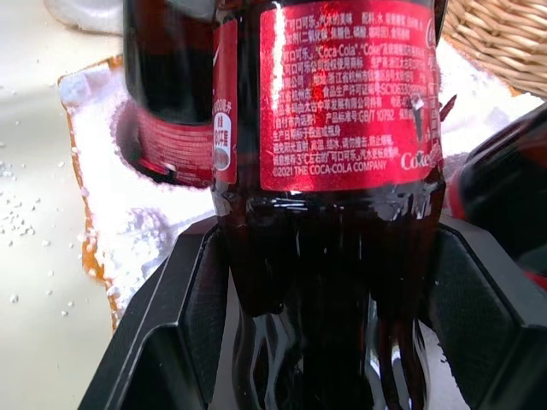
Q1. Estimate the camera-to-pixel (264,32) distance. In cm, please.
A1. 6.3 cm, roughly.

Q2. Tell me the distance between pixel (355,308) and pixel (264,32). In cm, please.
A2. Roughly 6.0 cm.

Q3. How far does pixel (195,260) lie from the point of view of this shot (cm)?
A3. Its depth is about 7.2 cm.

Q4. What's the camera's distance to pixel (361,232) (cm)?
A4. Looks like 6.5 cm.

